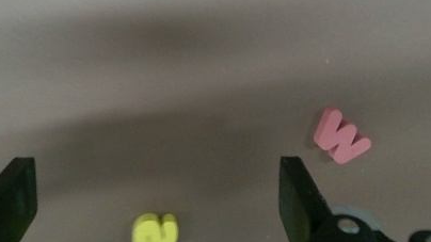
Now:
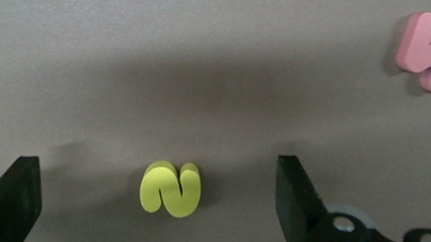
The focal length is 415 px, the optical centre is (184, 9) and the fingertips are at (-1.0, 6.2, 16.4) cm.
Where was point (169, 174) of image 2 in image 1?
[155, 224]
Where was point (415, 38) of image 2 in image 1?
[326, 127]
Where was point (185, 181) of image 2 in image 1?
[166, 228]
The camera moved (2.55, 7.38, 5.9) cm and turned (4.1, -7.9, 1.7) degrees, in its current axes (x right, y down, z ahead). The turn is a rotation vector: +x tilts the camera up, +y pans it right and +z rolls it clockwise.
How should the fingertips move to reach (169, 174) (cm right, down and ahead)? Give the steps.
Same point in image 1: (155, 224)
Lens distortion: small
With the camera's turn undone = (155, 224) rotated by (-4.1, 7.9, -1.7) degrees = (219, 263)
Parallax in y = 263 - 174 = 89 px
Pixels from centre = 263 - 9 = 254 px
Depth = (focal length * move down - pixels from centre * move ahead) / parallax = (415 * 7.38 - 254 * 5.9) / 89 = (3062.7 - 1498.6) / 89 = 1564.1 / 89 = 17.6 cm
Right of the camera = (x - centre x) * depth / focal length = (169 - 184) * 17.6 / 415 = -0.6 cm
Down from the camera = (y - centre y) * depth / focal length = (174 - 9) * 17.6 / 415 = 7.0 cm
From the fingertips = (right, down, depth) - fingertips = (-0.6, 7.0, 17.6) - (-1.0, 6.2, 16.4) = (0.4, 0.8, 1.2) cm
Between the fingers? maybe
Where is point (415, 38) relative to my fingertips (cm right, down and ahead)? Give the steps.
Same point in image 1: (326, 127)
Lens distortion: small
With the camera's turn undone = (326, 127) rotated by (-4.1, 7.9, -1.7) degrees = (402, 163)
Parallax in y = 163 - 38 = 125 px
Pixels from centre = 163 - 9 = 154 px
Depth = (focal length * move down - pixels from centre * move ahead) / parallax = (415 * 7.38 - 154 * 5.9) / 125 = (3062.7 - 908.6) / 125 = 2154.1 / 125 = 17.2 cm
Right of the camera = (x - centre x) * depth / focal length = (415 - 184) * 17.2 / 415 = 9.6 cm
Down from the camera = (y - centre y) * depth / focal length = (38 - 9) * 17.2 / 415 = 1.2 cm
From the fingertips = (right, down, depth) - fingertips = (9.6, 1.2, 17.2) - (-1.0, 6.2, 16.4) = (10.6, -5.0, 0.8) cm
Between the fingers? no
